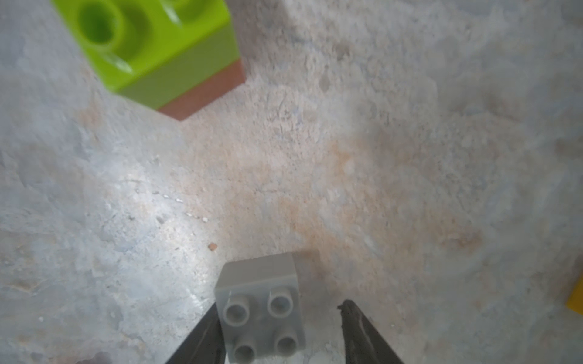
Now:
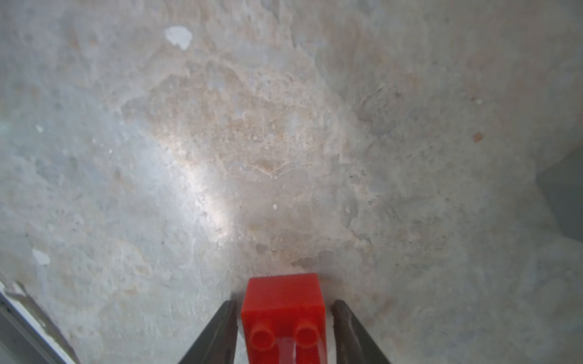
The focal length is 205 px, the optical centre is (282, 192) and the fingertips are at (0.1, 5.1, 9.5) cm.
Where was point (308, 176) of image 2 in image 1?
[67, 289]
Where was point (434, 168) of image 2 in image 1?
[182, 274]
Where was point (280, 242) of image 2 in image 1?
[54, 349]
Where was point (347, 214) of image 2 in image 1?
[113, 318]
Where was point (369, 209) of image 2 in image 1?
[134, 312]
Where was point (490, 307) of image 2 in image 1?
out of view
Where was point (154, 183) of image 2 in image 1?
out of view
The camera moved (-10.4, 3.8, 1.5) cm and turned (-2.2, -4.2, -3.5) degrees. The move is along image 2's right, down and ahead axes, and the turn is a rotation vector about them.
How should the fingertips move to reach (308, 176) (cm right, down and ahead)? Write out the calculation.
Match in image 1: (67, 289)
Lens distortion: small
With the camera's turn undone = (67, 289) rotated by (2.2, 4.2, 3.5) degrees = (95, 262)
Shift in x = 95 - 308 = -213 px
Pixels from centre = 95 - 282 = -187 px
Depth = (focal length * move right - pixels from centre * move ahead) / shift = (205 * (-10.4) - (-187) * 1.5) / (-213) = (-2132 - (-280.5)) / (-213) = -1851.5 / (-213) = 8.7 cm
Right of the camera = (x - centre x) * depth / focal length = (308 - 282) * 8.7 / 205 = 1.1 cm
Down from the camera = (y - centre y) * depth / focal length = (176 - 192) * 8.7 / 205 = -0.7 cm
From the fingertips = (right, down, depth) - fingertips = (1.1, -0.7, 8.7) - (0.1, 5.1, 9.5) = (1.0, -5.8, -0.8) cm
If I closed now, would that point be between the fingertips? no
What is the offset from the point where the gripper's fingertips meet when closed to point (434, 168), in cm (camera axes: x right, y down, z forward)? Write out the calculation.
Match in image 1: (182, 274)
Lens distortion: small
With the camera's turn undone = (182, 274) rotated by (2.2, 4.2, 3.5) degrees = (197, 257)
Shift in x = 197 - 434 = -237 px
Pixels from centre = 197 - 282 = -85 px
Depth = (focal length * move right - pixels from centre * move ahead) / shift = (205 * (-10.4) - (-85) * 1.5) / (-237) = (-2132 - (-127.5)) / (-237) = -2004.5 / (-237) = 8.5 cm
Right of the camera = (x - centre x) * depth / focal length = (434 - 282) * 8.5 / 205 = 6.3 cm
Down from the camera = (y - centre y) * depth / focal length = (168 - 192) * 8.5 / 205 = -1.0 cm
From the fingertips = (right, down, depth) - fingertips = (6.3, -1.0, 8.5) - (0.1, 5.1, 9.5) = (6.2, -6.1, -1.0) cm
If I closed now, would that point be between the fingertips? no
